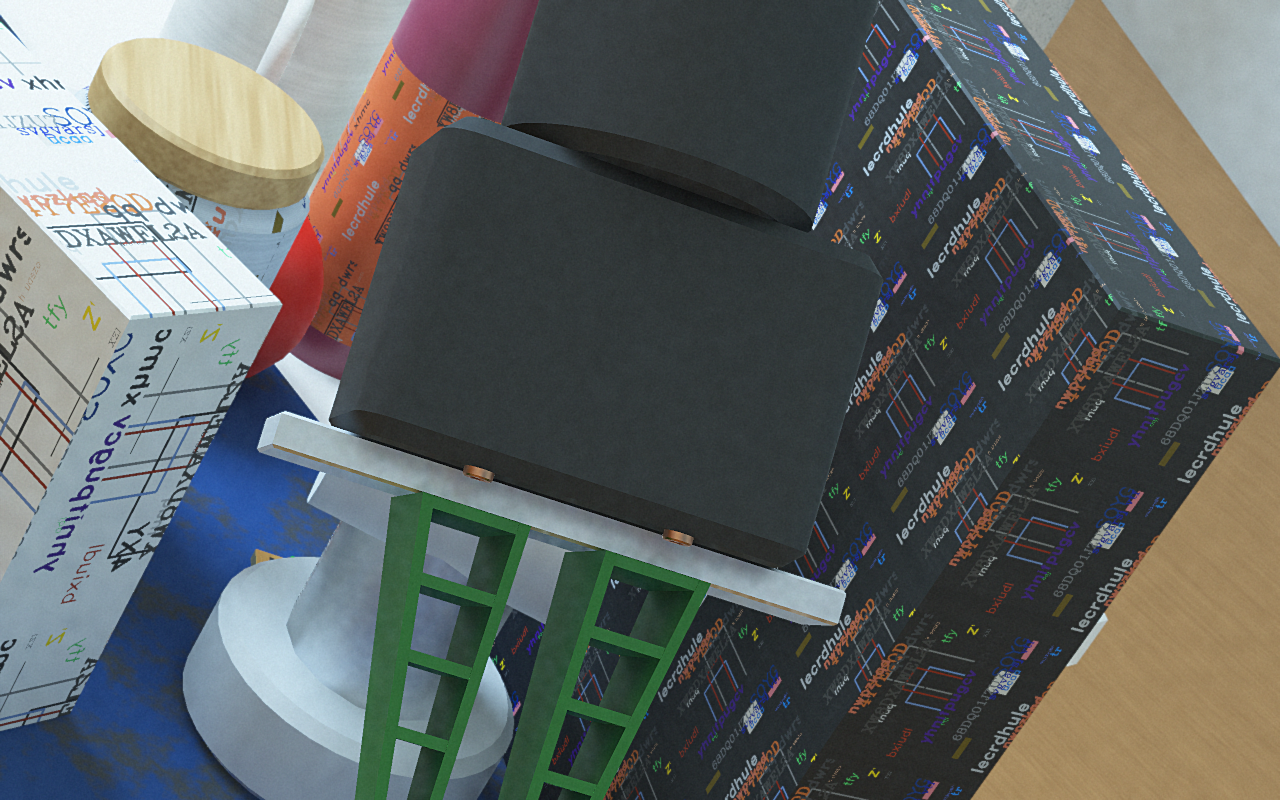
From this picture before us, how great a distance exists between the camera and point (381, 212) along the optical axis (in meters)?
1.06

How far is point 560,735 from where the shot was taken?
35.99 inches

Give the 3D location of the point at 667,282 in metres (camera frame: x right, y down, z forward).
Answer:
(0.004, -0.019, 0.460)

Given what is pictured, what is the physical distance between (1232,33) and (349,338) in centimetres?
403.0

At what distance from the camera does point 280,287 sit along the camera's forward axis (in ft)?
3.30

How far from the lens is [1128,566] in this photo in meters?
0.78

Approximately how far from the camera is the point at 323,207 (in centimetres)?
107.7

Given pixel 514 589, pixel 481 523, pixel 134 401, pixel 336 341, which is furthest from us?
pixel 336 341

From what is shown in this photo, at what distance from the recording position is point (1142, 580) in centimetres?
332.6

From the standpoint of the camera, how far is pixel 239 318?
2.549ft

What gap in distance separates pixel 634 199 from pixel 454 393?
0.04 metres

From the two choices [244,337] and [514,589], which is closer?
[244,337]

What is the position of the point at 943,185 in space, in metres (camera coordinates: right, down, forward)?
(0.084, -0.060, 0.804)

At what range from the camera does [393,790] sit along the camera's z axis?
0.86 m

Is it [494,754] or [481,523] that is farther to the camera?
[494,754]

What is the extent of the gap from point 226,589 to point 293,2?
0.34 metres

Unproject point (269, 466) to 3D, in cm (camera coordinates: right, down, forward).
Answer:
(-13.0, 2.3, 102.0)

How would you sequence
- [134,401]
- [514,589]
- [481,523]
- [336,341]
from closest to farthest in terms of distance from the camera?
[481,523], [134,401], [514,589], [336,341]

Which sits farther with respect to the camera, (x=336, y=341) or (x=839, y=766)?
(x=336, y=341)

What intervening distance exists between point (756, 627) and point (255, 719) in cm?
15.1

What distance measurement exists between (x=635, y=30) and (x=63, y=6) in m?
0.83

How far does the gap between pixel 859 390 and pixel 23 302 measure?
0.23 metres

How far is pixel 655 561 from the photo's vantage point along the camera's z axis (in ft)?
1.53
